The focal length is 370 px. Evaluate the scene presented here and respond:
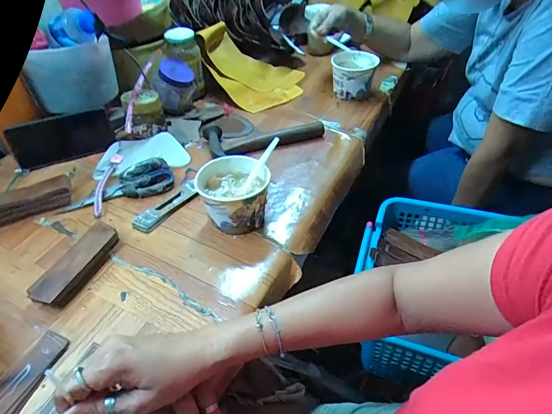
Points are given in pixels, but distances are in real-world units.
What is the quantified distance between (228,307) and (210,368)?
0.112m

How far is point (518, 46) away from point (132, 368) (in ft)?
2.333

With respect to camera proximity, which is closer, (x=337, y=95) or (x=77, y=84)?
(x=77, y=84)

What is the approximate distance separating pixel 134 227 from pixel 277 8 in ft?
2.825

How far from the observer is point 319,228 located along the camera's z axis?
547 millimetres

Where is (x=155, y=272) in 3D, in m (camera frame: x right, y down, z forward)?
(-0.157, 0.085, 0.476)

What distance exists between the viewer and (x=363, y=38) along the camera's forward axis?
34.99 inches

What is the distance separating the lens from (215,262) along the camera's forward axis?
1.603 feet

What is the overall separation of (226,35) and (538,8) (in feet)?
2.023

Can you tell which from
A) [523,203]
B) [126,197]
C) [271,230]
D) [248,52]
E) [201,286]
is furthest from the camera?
[248,52]

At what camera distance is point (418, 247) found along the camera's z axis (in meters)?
0.682

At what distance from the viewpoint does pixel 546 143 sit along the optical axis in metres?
0.635

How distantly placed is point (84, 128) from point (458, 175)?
39.83 inches

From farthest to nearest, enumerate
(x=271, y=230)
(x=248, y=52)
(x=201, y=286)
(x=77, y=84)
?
(x=248, y=52) > (x=77, y=84) > (x=271, y=230) > (x=201, y=286)

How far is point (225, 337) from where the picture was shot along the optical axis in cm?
34.9

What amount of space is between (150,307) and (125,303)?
32 mm

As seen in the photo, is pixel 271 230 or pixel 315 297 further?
pixel 271 230

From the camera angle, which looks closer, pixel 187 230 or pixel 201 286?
pixel 201 286

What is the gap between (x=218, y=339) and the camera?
346 mm

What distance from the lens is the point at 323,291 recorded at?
15.22 inches

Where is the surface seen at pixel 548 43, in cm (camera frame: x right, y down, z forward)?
(40.6, -24.4, 54.6)

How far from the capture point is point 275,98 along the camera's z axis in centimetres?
83.0

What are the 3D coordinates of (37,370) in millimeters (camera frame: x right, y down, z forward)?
(-249, 171, 384)
